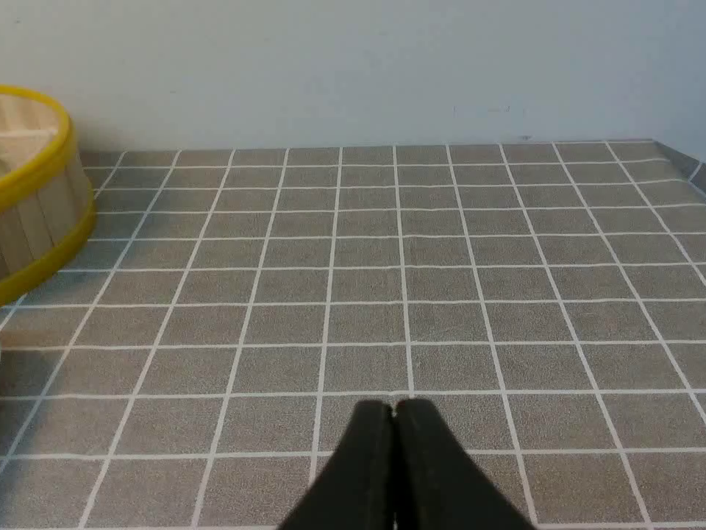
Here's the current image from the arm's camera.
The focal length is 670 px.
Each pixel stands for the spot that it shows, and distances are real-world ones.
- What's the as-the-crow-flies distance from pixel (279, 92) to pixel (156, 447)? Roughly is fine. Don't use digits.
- Thirty-five centimetres
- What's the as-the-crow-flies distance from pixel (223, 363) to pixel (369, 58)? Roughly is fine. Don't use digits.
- Thirty-one centimetres
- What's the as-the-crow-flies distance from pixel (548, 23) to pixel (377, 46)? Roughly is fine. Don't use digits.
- Fourteen centimetres
